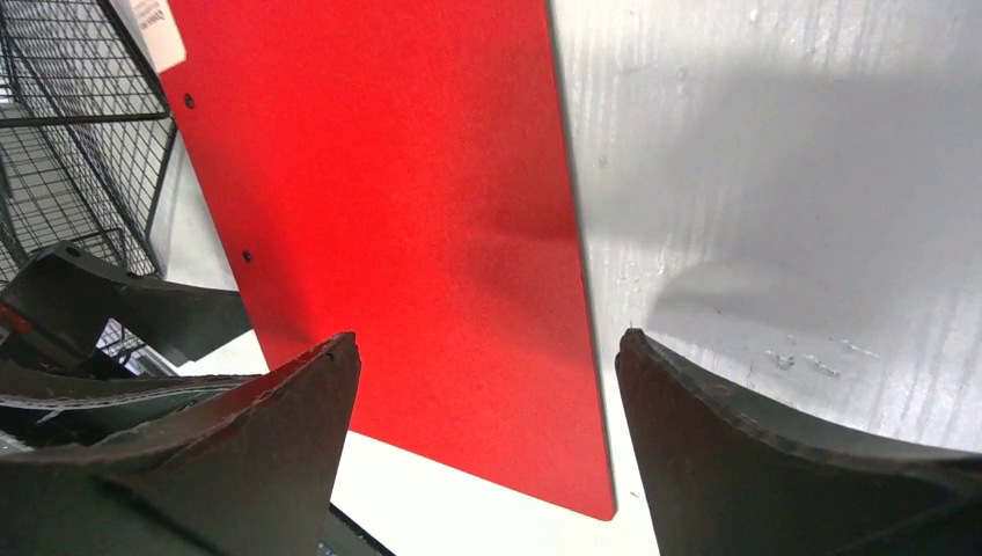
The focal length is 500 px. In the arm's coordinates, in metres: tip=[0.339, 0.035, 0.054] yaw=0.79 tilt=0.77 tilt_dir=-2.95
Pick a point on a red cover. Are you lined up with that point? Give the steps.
Red cover: pixel (373, 124)
Where the gripper would land if it went straight down: (549, 298)
Gap right in the picture ≈ -0.076 m
Gap up in the picture ≈ 0.051 m
Picture right, in the arm's axes = (cos(yaw), sin(yaw)) = (cos(0.79), sin(0.79)) = (0.704, 0.710)
Picture up, in the arm's axes = (-sin(yaw), cos(yaw)) = (-0.710, 0.704)
Move = gap right · picture right + gap up · picture up = -0.076 · (0.704, 0.710) + 0.051 · (-0.710, 0.704) = (-0.090, -0.018) m
New position = tip + move = (0.339, 0.035) + (-0.090, -0.018) = (0.249, 0.017) m
Distance to move = √((-0.090)² + (-0.018)²) = 0.092 m
Lined up (within 0.02 m)? 0.092 ≥ 0.02, so no
